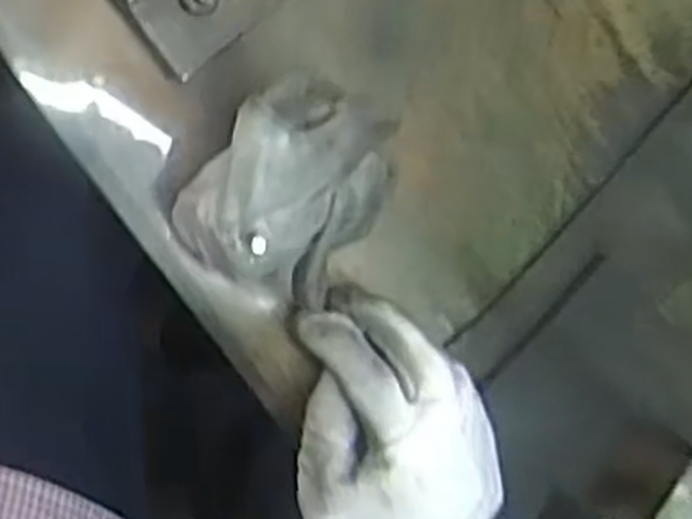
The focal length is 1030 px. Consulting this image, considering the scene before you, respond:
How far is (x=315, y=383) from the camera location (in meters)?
0.461

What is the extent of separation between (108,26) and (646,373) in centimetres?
30.6

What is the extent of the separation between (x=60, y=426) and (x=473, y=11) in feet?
1.020

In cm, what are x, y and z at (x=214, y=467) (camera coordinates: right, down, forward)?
(-9.2, 14.1, 71.8)

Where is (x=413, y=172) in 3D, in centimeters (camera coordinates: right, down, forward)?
(2.8, -4.0, 48.3)

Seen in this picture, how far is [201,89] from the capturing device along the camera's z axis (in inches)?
16.75

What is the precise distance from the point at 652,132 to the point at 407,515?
22.4cm

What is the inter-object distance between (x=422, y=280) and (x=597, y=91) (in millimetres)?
121

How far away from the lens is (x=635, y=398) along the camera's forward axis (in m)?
0.538

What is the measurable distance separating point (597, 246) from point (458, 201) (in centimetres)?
7.3

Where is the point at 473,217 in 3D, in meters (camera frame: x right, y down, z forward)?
(0.054, -0.021, 0.498)

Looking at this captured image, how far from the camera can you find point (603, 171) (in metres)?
0.526

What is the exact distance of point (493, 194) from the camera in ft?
1.642

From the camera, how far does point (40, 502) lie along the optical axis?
54.6cm

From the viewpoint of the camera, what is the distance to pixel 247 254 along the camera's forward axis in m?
0.390

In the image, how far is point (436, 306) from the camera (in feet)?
1.649

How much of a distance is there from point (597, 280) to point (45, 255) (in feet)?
0.916

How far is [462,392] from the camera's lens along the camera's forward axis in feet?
1.505
